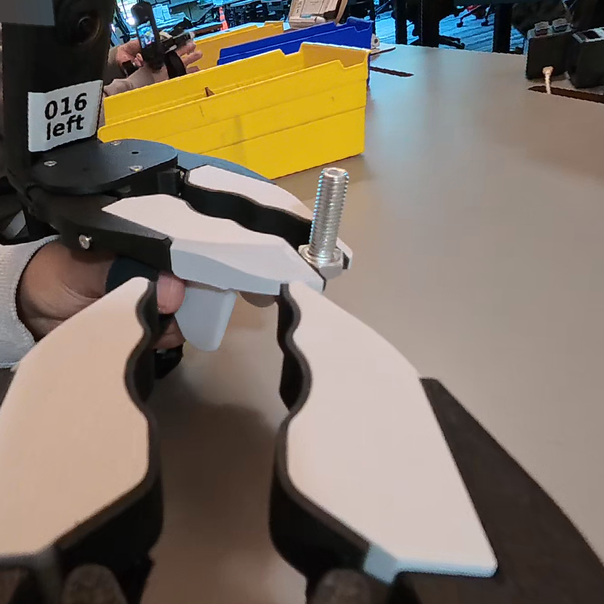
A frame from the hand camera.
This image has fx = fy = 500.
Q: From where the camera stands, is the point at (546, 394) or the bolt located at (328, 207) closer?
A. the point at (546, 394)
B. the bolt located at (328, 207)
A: B. the bolt located at (328, 207)
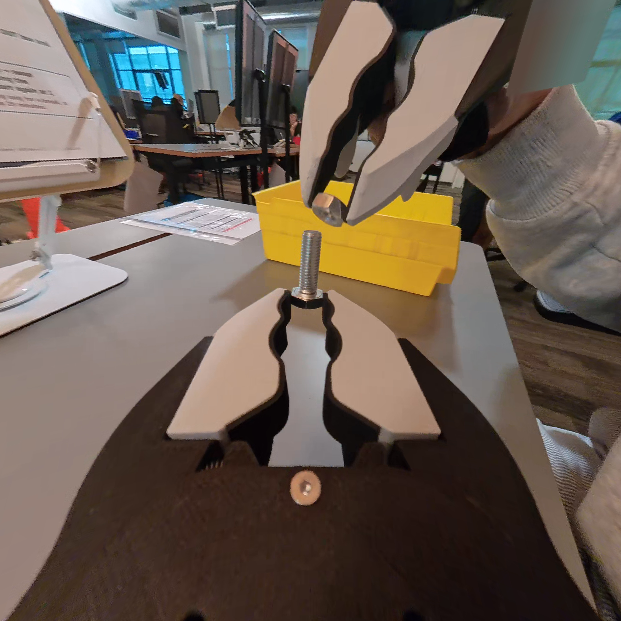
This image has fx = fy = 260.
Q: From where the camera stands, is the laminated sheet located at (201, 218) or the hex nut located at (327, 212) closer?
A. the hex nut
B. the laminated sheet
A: A. the hex nut
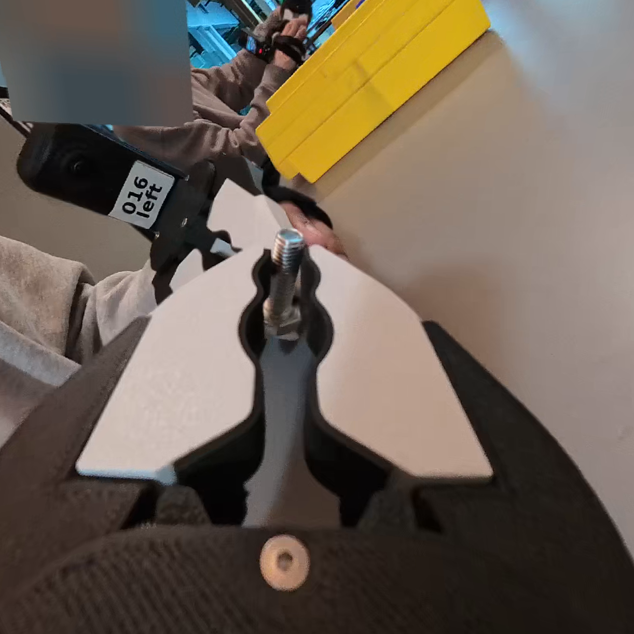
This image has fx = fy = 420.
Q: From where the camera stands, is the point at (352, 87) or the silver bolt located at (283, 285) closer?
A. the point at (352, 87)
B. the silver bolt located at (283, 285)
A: B. the silver bolt located at (283, 285)
